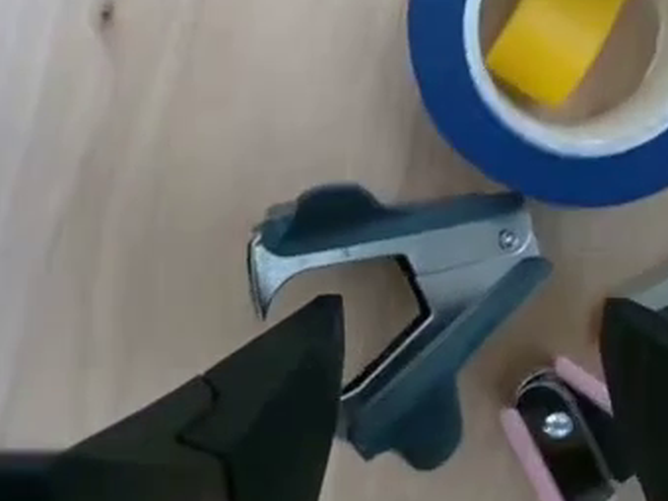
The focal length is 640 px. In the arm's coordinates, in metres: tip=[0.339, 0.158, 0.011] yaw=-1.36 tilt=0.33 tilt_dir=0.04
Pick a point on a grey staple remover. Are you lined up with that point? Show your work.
Grey staple remover: pixel (466, 259)
Spot straight below the gripper: (474, 318)
Error right in the picture: about -0.002 m
Error up in the picture: about 0.012 m
Picture right, in the arm's axes = (cos(yaw), sin(yaw)) = (cos(-1.36), sin(-1.36)) = (0.209, -0.978)
Picture up, in the arm's axes = (-sin(yaw), cos(yaw)) = (0.978, 0.209)
Move = error right * picture right + error up * picture up = -0.002 * (0.209, -0.978) + 0.012 * (0.978, 0.209) = (0.011, 0.004) m
New position = tip + move = (0.339, 0.158) + (0.011, 0.004) = (0.350, 0.162) m
Distance to move = sqrt(0.011^2 + 0.004^2) = 0.012 m
Lined up (within 0.02 m)? 0.012 < 0.02, so yes
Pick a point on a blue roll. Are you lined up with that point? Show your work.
Blue roll: pixel (600, 30)
Spot straight below the gripper: (474, 318)
Error right in the picture: about 0.021 m
Error up in the picture: about 0.053 m
Picture right, in the arm's axes = (cos(yaw), sin(yaw)) = (cos(-1.36), sin(-1.36)) = (0.209, -0.978)
Picture up, in the arm's axes = (-sin(yaw), cos(yaw)) = (0.978, 0.209)
Move = error right * picture right + error up * picture up = 0.021 * (0.209, -0.978) + 0.053 * (0.978, 0.209) = (0.056, -0.009) m
New position = tip + move = (0.339, 0.158) + (0.056, -0.009) = (0.395, 0.149) m
Distance to move = sqrt(0.056^2 + (-0.009)^2) = 0.057 m
Lined up (within 0.02 m)? 0.057 >= 0.02, so no
